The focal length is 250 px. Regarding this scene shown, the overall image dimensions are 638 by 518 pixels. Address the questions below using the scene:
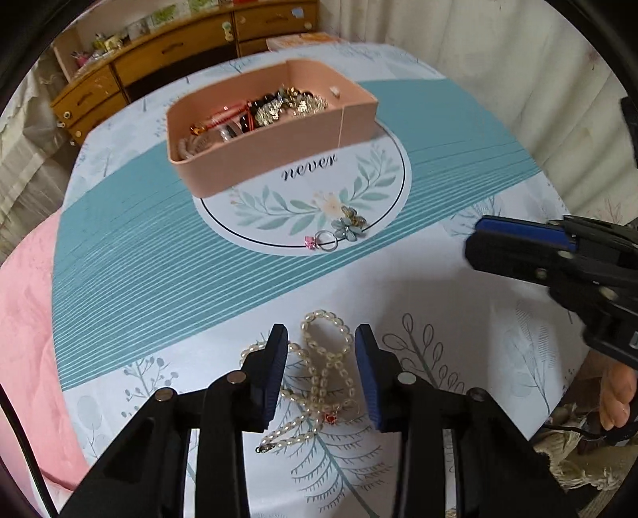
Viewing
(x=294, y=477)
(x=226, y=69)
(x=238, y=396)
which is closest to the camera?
(x=238, y=396)

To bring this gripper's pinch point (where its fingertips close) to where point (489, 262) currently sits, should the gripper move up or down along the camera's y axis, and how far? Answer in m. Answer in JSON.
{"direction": "up", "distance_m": 0.038}

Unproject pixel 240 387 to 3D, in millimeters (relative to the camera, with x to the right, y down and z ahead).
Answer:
(-26, 39, 73)

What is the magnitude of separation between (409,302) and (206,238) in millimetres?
157

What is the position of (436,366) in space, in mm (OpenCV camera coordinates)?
(81, 66, 146)

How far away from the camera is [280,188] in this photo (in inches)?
7.53

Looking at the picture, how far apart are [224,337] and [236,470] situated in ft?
0.383

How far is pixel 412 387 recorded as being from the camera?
0.072m

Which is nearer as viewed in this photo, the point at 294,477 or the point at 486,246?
the point at 486,246

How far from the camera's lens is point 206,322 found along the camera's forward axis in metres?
0.153

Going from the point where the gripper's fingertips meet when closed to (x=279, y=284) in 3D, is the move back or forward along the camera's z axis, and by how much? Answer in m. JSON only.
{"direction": "forward", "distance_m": 0.033}

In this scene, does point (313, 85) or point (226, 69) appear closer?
point (313, 85)

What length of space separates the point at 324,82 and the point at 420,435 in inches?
11.99

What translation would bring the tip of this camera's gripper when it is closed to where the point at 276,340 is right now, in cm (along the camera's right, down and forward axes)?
(-1.8, -0.4, -2.5)

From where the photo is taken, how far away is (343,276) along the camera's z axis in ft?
0.547

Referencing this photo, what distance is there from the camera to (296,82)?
0.234 meters

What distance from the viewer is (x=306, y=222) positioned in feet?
0.593

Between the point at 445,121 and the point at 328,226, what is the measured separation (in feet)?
0.759

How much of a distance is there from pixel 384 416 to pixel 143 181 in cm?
28.1

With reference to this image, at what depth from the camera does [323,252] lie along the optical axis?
17.3 centimetres

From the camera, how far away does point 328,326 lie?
15.5cm

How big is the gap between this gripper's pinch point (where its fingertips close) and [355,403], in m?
0.055

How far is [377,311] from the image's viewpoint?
15.9cm

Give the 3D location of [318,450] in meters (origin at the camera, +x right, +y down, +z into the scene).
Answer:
(0.000, 0.115, 0.126)

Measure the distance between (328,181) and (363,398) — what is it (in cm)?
16.6

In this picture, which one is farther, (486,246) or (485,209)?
(485,209)

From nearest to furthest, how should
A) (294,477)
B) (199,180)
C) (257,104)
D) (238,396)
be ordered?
(238,396), (294,477), (199,180), (257,104)
